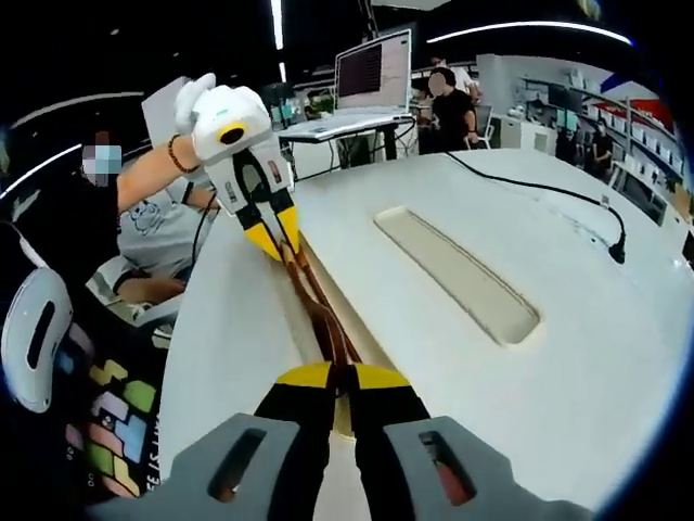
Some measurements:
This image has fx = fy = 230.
Along the viewing direction, how far away is the laptop located at [374, 70]? The laptop located at [374, 70] is at a depth of 455 mm.
Along the viewing direction, how far away is the point at [193, 122]? The point at [193, 122] is at a depth of 141 mm.
Along the viewing direction, how far away is the point at [166, 308]? The point at [166, 308] is at a depth of 356 mm.
Along the viewing direction, how far away is the point at [457, 300]? The point at [457, 300] is at a depth of 183 mm.
